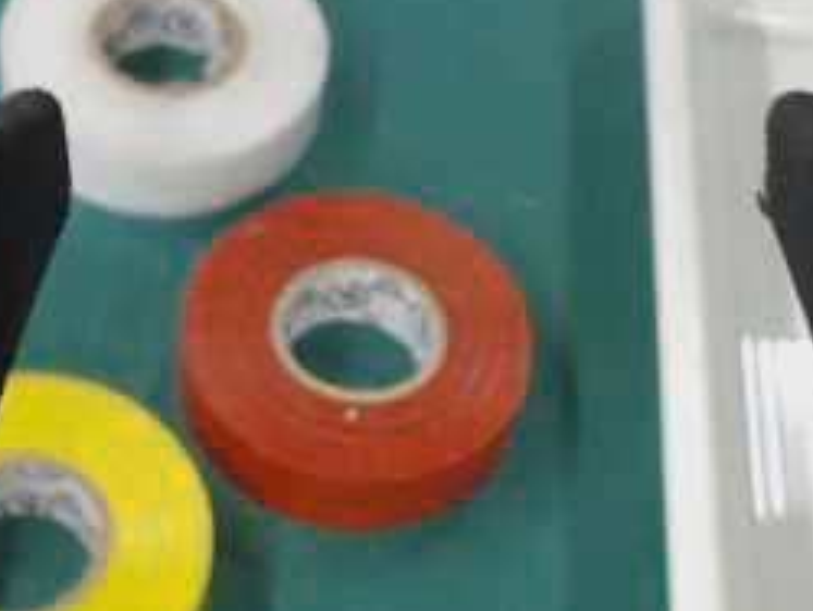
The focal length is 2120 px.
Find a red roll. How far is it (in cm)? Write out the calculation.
Position in the image: (331, 455)
Endpoints: (184, 361), (530, 361)
Apparent span = 530 - 184 = 346 px
True span ≈ 7.0 cm
Distance from the camera = focal length · true span / apparent span = 2120 · 7.0 / 346 = 42.9 cm
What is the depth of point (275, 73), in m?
0.461
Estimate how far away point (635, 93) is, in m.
0.510
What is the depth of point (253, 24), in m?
0.470
